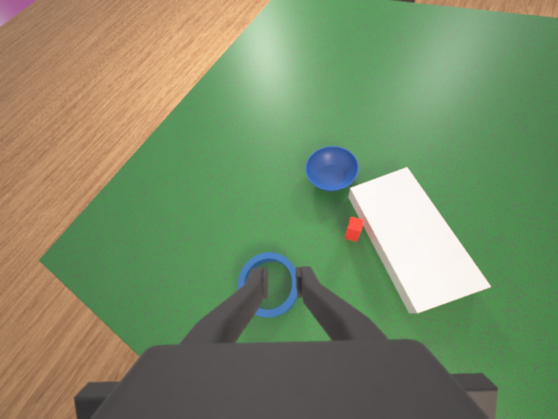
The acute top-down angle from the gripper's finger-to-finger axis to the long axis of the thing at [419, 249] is 73 degrees.
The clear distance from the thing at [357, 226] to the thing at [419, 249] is 1 cm.
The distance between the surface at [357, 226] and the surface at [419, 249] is 9 cm.
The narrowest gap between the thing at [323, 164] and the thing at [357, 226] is 6 cm.
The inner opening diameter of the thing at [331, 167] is 9 cm.
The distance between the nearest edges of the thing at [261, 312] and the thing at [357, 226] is 10 cm.
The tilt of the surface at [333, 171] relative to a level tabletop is 0 degrees.
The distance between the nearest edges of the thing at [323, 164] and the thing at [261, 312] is 13 cm.
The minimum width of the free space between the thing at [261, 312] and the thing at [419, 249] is 13 cm.
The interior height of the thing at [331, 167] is 3 cm.
